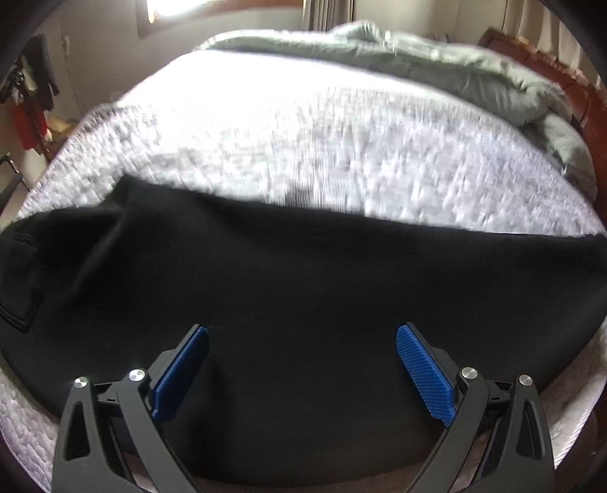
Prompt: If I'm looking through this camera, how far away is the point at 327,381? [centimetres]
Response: about 11.6 centimetres

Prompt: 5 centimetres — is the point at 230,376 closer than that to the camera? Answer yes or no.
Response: no

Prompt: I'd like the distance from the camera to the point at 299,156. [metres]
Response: about 0.232 metres

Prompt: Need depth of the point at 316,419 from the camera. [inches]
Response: about 4.0 inches

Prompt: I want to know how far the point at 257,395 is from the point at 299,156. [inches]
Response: about 8.7 inches

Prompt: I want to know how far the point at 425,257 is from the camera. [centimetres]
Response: about 15.9 centimetres

